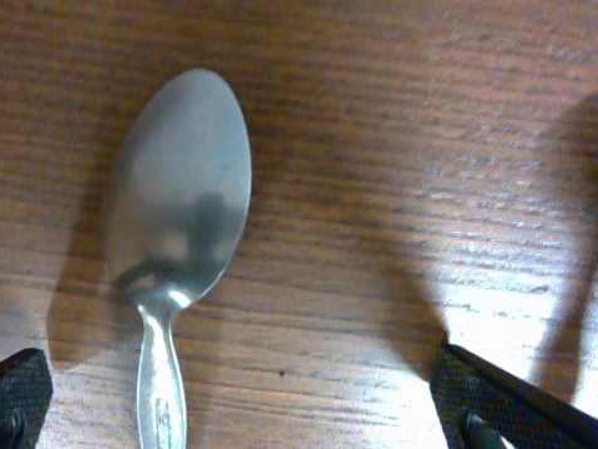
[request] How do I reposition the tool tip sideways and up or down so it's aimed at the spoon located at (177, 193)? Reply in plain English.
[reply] Jog 1.2 cm to the left and 4.3 cm up.
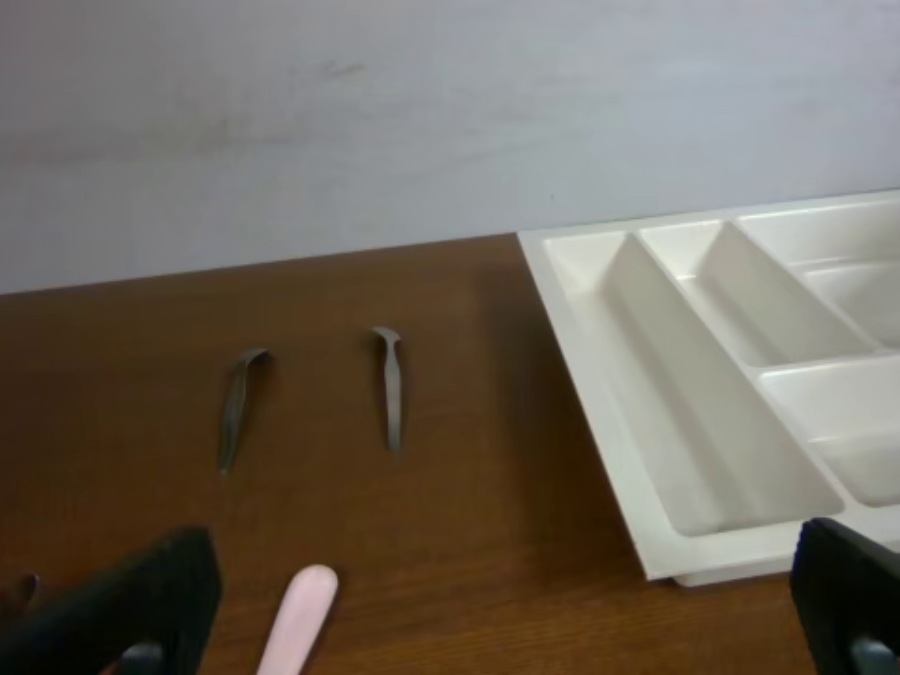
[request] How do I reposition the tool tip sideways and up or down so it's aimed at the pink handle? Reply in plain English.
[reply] Jog 9.1 cm to the left and 15.2 cm down.
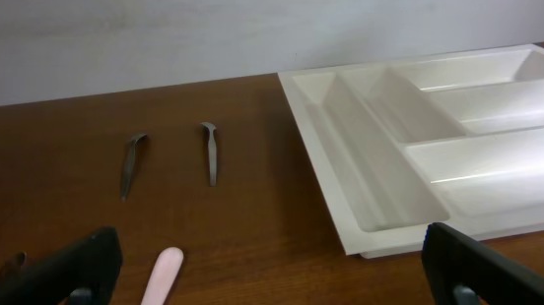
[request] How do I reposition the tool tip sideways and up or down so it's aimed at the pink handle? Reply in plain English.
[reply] Jog 9.0 cm to the left and 15.1 cm down.
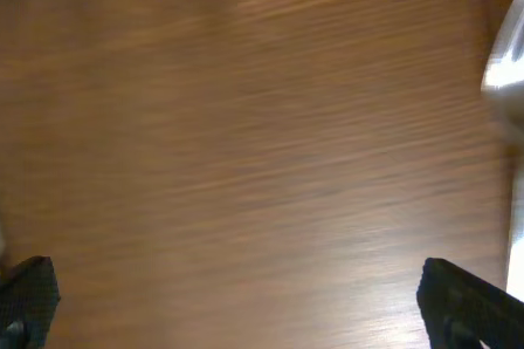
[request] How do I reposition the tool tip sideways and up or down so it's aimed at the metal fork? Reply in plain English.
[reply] Jog 13.8 cm to the right and 2.7 cm up.
